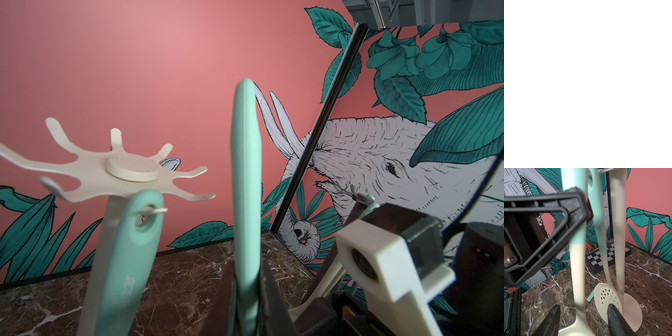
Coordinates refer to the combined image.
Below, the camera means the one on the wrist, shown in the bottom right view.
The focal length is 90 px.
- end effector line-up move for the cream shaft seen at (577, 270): 5mm left; 39mm up
